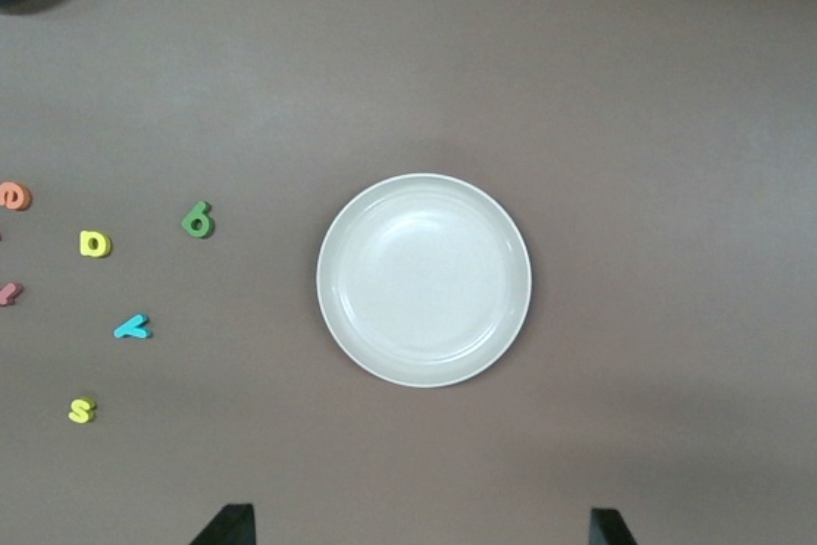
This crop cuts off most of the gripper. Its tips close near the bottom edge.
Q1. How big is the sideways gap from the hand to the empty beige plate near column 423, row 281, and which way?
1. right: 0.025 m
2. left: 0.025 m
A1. 2. left: 0.025 m

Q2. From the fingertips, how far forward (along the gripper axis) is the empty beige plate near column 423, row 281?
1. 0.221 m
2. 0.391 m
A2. 2. 0.391 m

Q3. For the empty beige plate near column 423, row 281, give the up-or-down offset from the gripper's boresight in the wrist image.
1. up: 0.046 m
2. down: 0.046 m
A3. 1. up: 0.046 m

